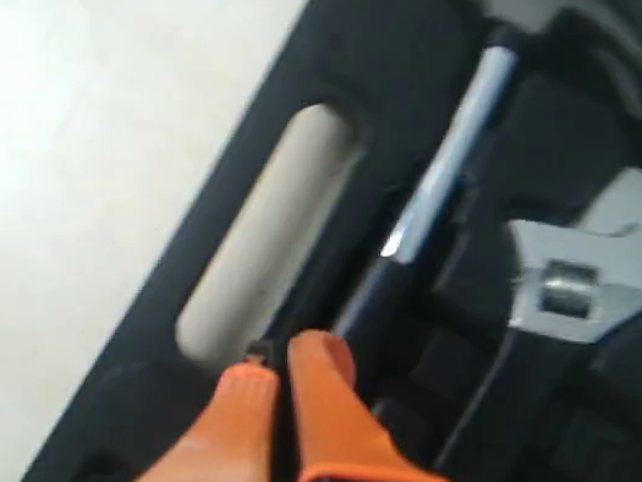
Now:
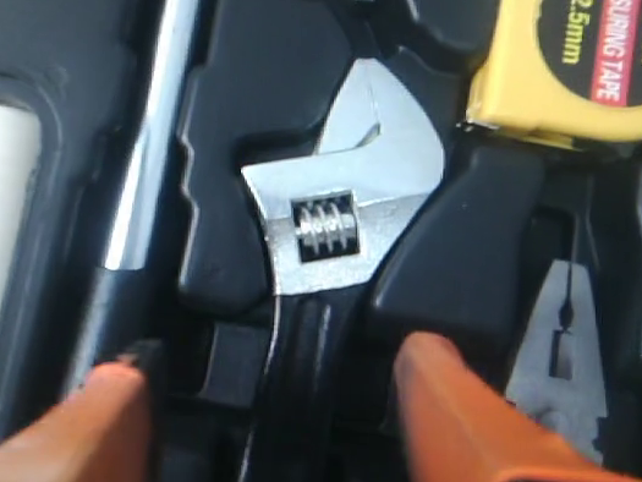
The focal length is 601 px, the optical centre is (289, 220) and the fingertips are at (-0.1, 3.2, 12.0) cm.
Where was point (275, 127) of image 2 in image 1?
[546, 196]
